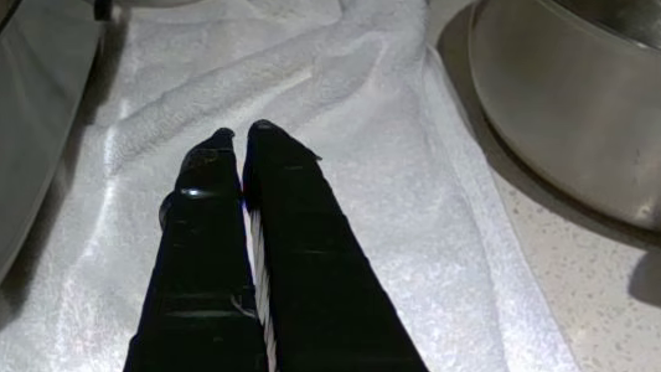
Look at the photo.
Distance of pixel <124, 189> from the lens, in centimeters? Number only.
40.4
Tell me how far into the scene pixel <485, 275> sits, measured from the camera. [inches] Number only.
15.7
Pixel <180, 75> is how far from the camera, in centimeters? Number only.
47.6
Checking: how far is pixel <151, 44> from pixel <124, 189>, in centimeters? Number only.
12.9
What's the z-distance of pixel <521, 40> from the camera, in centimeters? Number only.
40.8
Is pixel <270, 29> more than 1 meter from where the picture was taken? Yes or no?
No
